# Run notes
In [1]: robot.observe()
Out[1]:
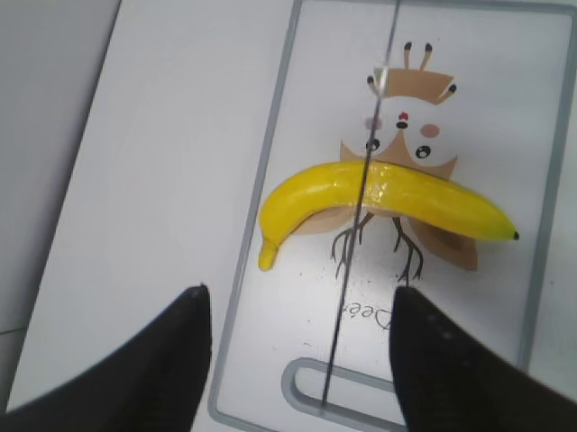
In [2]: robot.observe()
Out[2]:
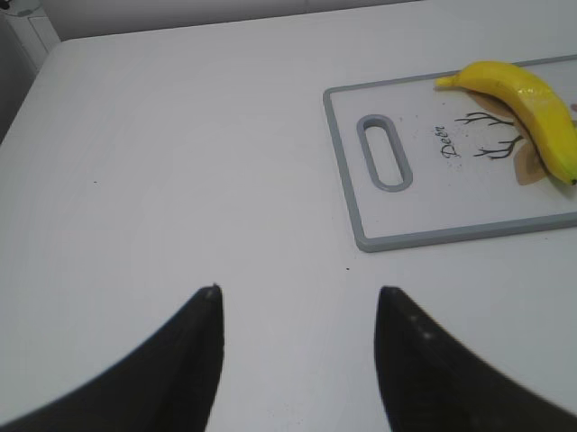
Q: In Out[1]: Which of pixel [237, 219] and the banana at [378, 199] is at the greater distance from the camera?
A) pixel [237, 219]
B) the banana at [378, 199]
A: A
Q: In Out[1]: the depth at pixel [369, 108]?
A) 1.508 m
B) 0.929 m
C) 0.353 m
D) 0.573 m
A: C
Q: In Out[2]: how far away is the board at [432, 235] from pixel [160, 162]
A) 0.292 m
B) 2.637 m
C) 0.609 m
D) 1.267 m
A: A
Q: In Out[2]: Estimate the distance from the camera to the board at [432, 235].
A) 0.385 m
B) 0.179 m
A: A
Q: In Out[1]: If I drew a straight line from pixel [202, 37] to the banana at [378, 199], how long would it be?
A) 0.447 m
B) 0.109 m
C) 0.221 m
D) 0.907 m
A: C
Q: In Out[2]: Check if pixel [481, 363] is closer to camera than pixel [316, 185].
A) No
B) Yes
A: B
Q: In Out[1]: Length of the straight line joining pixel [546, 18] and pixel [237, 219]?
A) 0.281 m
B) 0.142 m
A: A
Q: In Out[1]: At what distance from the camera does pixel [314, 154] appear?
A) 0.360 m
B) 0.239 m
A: A
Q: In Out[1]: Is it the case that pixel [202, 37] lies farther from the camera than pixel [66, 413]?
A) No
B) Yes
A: B
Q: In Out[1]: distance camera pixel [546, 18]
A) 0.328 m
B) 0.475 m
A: A
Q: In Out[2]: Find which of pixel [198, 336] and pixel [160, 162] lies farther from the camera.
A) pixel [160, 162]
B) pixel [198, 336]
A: A
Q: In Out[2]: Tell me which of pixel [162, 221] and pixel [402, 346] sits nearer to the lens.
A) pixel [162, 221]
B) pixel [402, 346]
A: B
